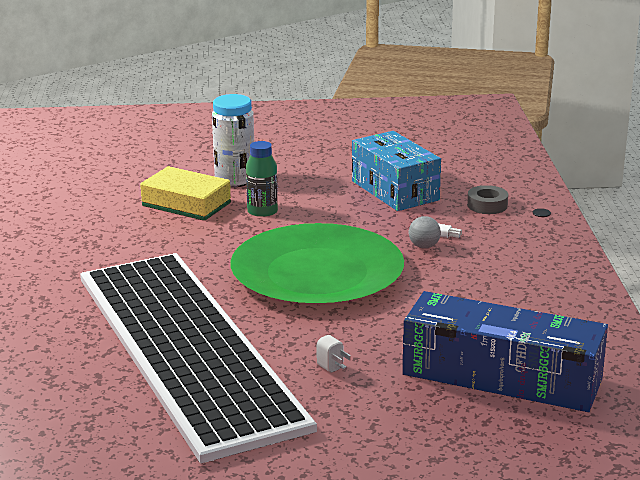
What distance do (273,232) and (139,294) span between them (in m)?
0.23

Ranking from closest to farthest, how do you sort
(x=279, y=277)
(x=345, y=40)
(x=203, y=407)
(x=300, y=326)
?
(x=203, y=407)
(x=300, y=326)
(x=279, y=277)
(x=345, y=40)

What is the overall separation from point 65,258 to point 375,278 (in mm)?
414

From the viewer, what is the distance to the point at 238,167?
1945mm

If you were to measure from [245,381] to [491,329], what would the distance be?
0.898 ft

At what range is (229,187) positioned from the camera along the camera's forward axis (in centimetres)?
190.3

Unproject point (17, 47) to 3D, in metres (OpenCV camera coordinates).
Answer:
(-0.943, -0.600, 4.165)

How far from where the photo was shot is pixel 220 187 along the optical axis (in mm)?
1881

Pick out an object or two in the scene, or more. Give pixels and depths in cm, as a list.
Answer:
- ball (424, 232): 175.7 cm
- plug (331, 354): 149.3 cm

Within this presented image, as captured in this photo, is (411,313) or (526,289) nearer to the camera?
(411,313)

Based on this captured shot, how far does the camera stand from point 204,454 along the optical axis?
1.35m

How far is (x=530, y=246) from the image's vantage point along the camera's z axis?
178.7cm

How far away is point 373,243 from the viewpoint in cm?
176.7

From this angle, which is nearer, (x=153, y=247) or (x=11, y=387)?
(x=11, y=387)

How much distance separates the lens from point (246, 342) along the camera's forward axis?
154.0cm

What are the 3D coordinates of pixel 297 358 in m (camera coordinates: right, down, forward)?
(-0.026, 0.136, 1.535)

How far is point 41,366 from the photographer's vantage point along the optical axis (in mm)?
1522

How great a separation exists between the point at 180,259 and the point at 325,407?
1.227 feet
